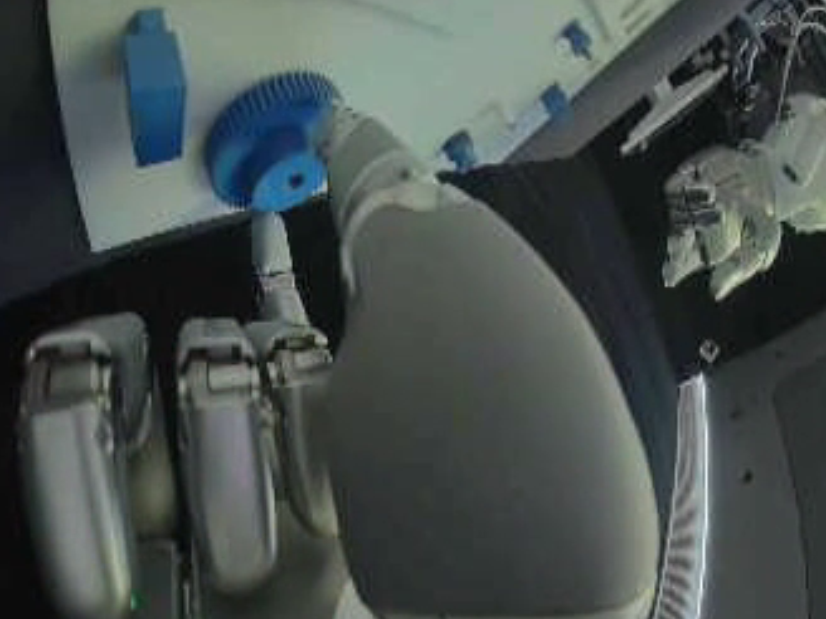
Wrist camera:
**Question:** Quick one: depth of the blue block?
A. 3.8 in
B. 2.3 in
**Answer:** B

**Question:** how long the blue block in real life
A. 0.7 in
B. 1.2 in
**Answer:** B

